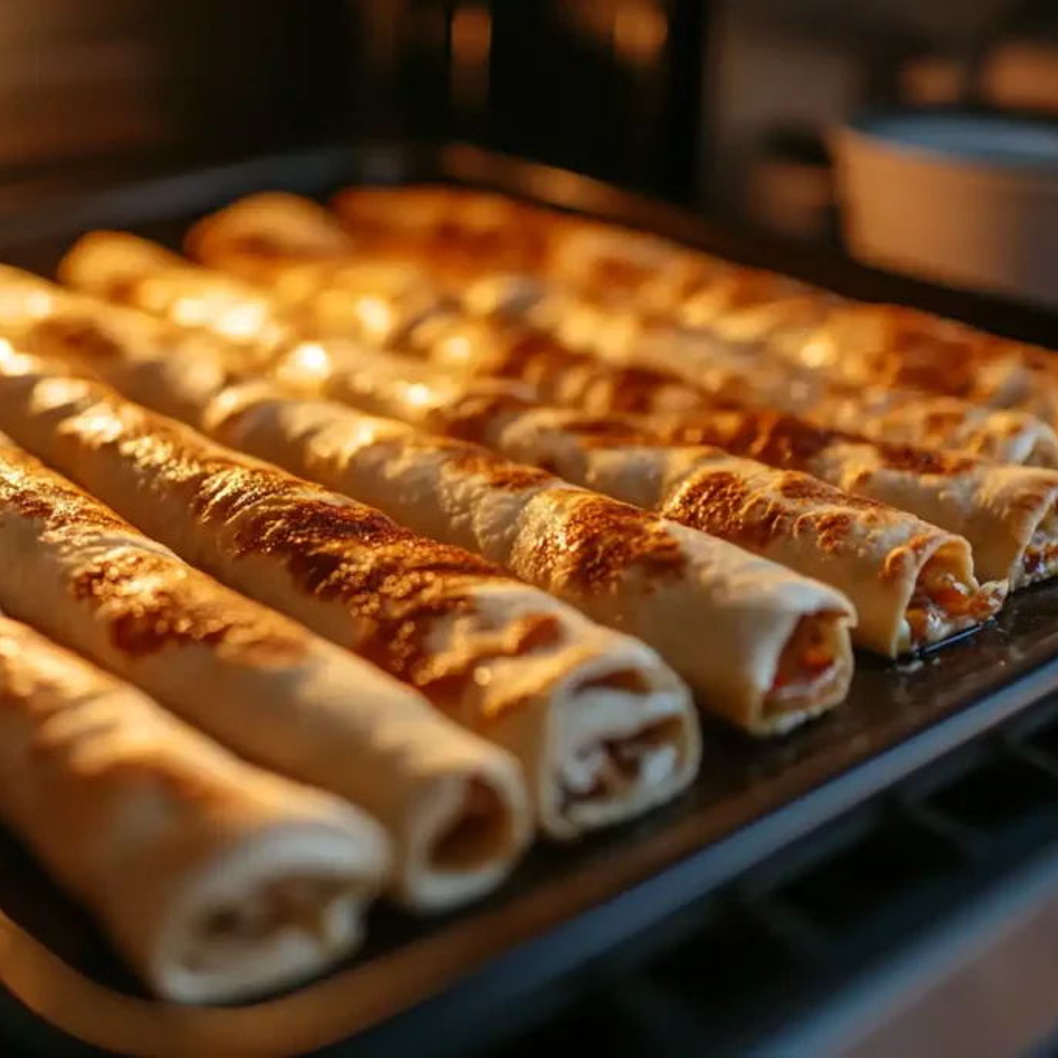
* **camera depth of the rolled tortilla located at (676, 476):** 50.1 cm
